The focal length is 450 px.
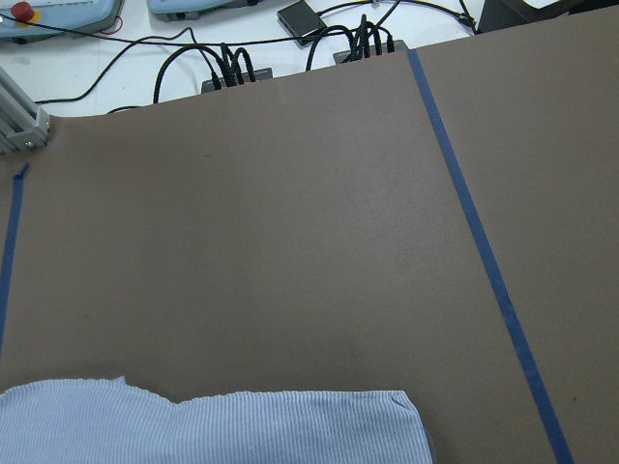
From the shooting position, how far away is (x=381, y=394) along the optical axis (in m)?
0.31

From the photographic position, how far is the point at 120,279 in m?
0.37

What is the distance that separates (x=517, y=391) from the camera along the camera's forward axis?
0.30 metres

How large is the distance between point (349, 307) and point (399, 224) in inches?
3.22

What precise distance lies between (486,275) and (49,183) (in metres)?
0.40

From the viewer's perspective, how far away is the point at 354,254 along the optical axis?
0.36 metres

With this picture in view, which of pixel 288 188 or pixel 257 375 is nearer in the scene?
pixel 257 375

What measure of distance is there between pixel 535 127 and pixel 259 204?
0.831 ft

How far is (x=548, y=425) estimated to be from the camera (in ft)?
0.96

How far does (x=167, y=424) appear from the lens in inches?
12.38

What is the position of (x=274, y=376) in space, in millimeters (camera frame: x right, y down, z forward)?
(-27, 107, 326)

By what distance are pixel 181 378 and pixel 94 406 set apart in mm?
65

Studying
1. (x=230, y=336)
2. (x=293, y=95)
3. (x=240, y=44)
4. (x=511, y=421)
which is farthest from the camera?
(x=240, y=44)

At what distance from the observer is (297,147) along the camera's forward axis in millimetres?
414

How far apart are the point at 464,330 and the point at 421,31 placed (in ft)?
1.45

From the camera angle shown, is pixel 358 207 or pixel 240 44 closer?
pixel 358 207

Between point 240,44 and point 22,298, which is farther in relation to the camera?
point 240,44

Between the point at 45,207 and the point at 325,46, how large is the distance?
0.40 meters

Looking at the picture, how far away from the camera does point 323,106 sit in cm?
43.2

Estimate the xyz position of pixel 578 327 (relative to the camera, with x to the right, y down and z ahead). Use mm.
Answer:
(191, 69, 318)

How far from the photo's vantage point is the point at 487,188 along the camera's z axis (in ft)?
1.23

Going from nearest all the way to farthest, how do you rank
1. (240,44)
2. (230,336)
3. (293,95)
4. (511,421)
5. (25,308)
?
(511,421) < (230,336) < (25,308) < (293,95) < (240,44)

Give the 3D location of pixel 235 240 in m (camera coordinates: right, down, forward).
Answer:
(-0.064, 0.008, 0.378)
